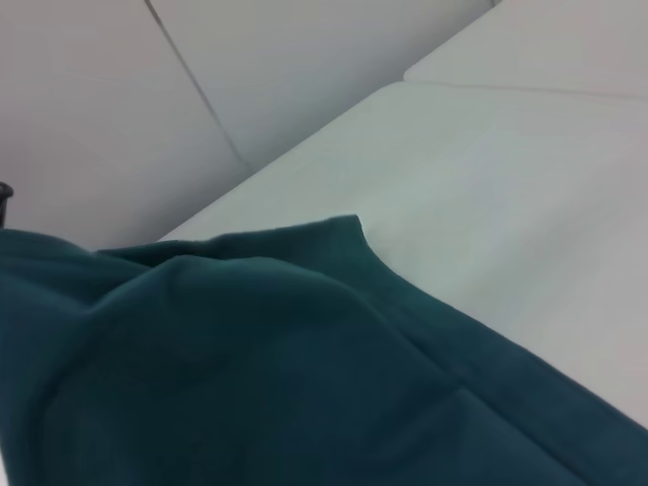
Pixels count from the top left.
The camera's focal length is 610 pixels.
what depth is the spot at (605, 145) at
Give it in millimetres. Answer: approx. 424 mm
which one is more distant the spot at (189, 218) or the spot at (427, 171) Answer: the spot at (189, 218)
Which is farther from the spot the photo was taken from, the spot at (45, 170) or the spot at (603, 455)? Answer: the spot at (45, 170)
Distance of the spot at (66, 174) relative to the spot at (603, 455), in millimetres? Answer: approx. 607 mm
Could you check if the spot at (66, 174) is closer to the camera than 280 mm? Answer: no
